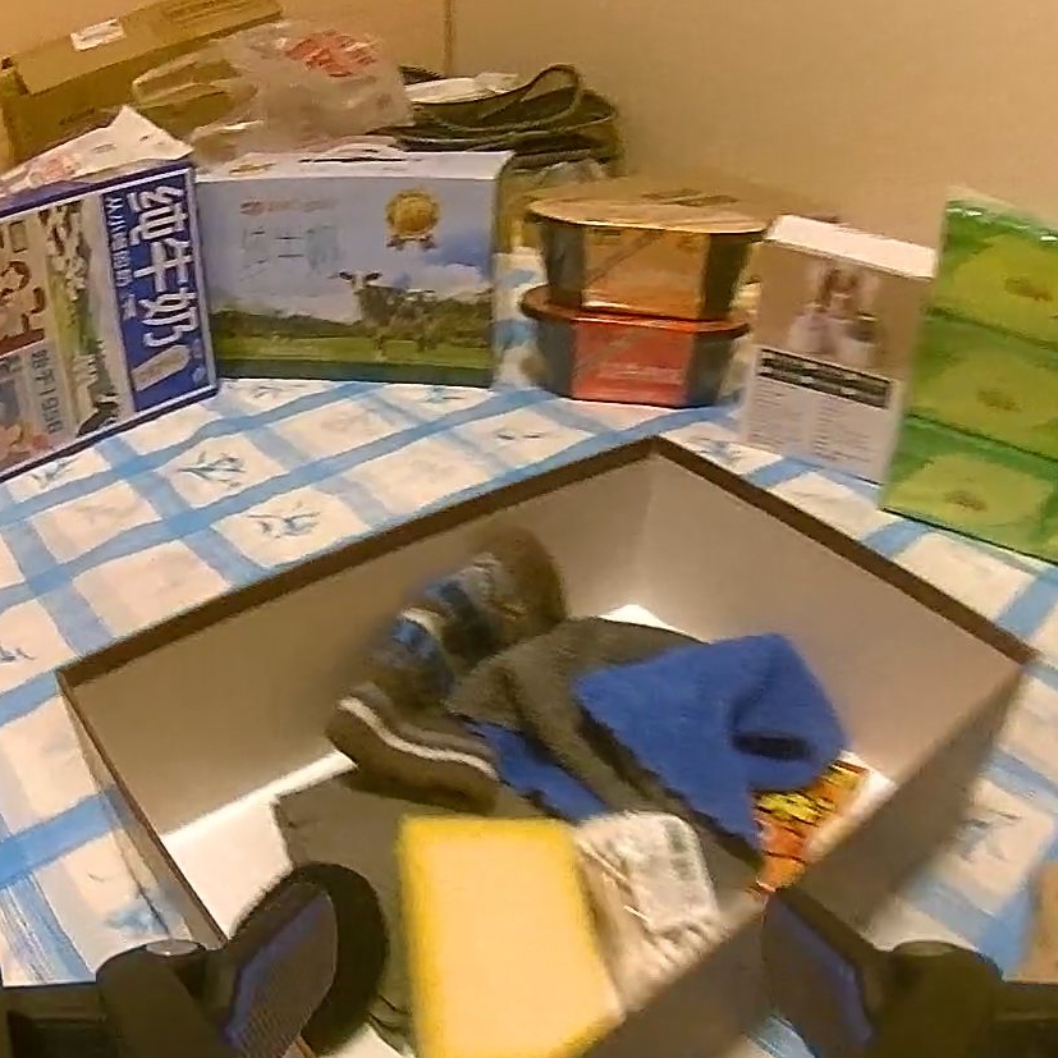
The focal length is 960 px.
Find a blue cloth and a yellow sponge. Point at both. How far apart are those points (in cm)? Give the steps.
Blue cloth: pixel (729, 720), depth ≈ 44.2 cm
Yellow sponge: pixel (509, 975), depth ≈ 33.5 cm
Difference across the image ≈ 13.2 cm
Depth difference = 44.2 − 33.5 = 10.7 cm
Distance = √(difference across the image² + depth difference²) = √(13.2² + 10.7²) = 17.0 cm
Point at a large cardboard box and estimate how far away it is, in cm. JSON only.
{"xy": [54, 91], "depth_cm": 101.0}
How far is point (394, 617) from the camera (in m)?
0.455
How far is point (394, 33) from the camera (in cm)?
150.9
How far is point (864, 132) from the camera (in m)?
1.148
